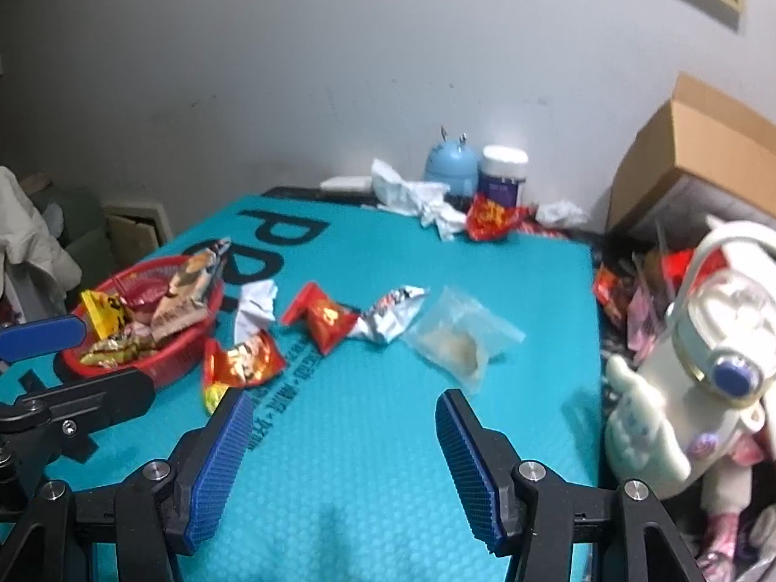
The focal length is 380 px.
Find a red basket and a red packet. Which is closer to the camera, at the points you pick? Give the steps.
Red basket: pixel (180, 354), depth: about 30.2 cm
Red packet: pixel (329, 321), depth: about 33.6 cm
Comparison: 30.2 < 33.6
Closer to the camera: red basket
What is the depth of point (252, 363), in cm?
31.2
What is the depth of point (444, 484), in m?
0.226
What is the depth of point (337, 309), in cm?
34.6
